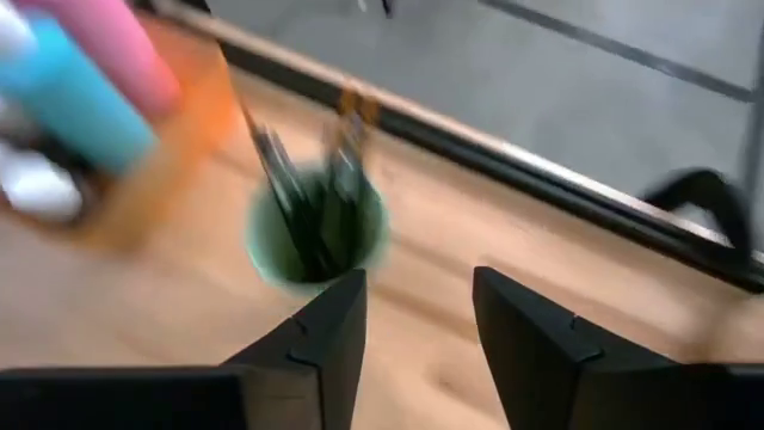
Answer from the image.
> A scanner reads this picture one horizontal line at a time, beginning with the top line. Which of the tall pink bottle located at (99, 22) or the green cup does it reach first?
the tall pink bottle
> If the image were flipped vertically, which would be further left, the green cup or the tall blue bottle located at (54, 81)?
the tall blue bottle
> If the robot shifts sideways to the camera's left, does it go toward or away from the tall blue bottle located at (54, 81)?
toward
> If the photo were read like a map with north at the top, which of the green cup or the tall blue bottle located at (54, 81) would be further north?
the tall blue bottle
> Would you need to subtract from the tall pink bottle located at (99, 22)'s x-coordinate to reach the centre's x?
no
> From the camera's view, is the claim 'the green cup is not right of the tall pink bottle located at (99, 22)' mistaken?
yes
